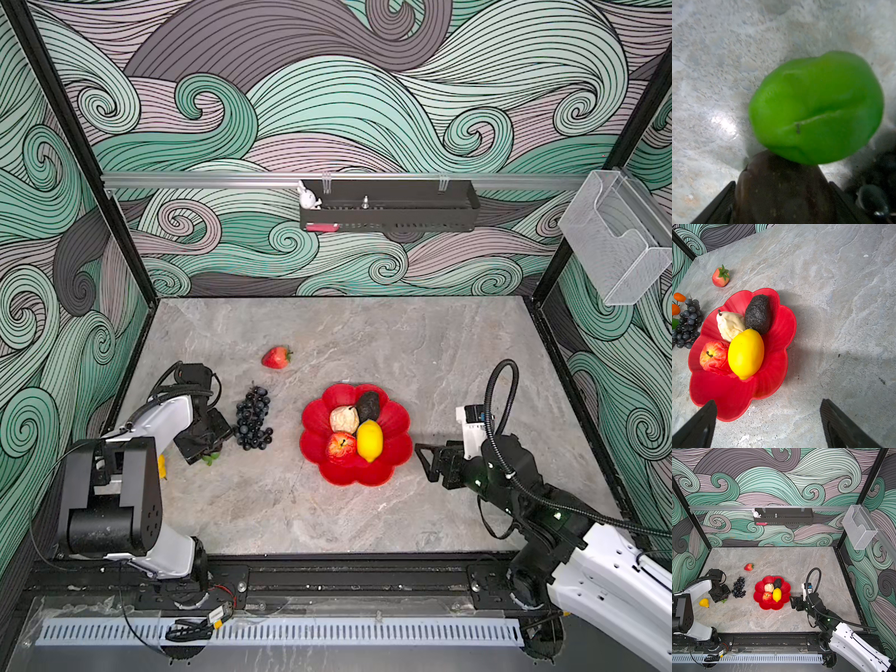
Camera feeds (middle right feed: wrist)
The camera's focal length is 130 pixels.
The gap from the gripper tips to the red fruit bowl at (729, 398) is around 163 millimetres.
